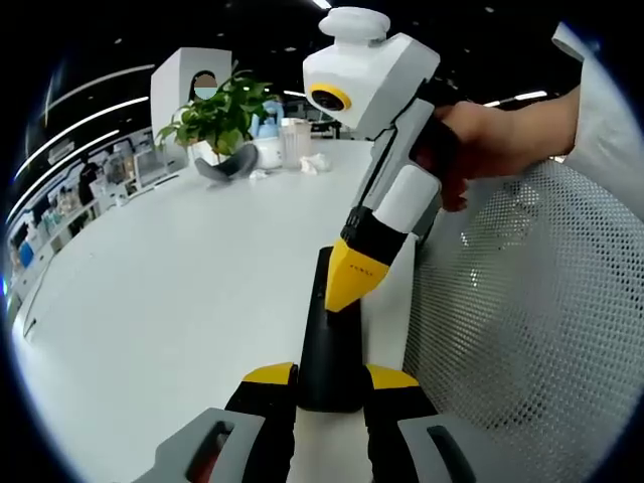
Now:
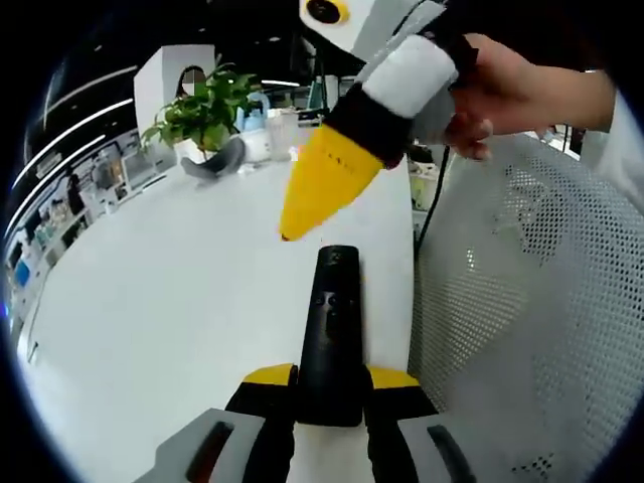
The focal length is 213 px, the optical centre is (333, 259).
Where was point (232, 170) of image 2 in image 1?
[245, 174]
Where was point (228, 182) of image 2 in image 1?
[240, 186]
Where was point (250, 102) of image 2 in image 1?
[265, 109]
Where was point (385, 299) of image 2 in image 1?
[386, 297]
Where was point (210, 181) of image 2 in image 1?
[223, 183]
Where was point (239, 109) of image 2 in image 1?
[255, 115]
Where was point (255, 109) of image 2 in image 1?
[269, 117]
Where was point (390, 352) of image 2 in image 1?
[389, 347]
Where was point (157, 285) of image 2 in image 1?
[166, 274]
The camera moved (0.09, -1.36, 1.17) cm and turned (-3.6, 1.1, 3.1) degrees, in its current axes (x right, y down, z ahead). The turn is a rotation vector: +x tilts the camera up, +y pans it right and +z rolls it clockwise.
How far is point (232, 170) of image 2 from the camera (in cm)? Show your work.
Same point in image 1: (245, 174)
Lens distortion: too large to triangulate
Estimated depth ~ 47.1 cm
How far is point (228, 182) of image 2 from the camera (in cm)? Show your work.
Same point in image 1: (240, 186)
Lens distortion: too large to triangulate
Estimated depth ~ 41.6 cm
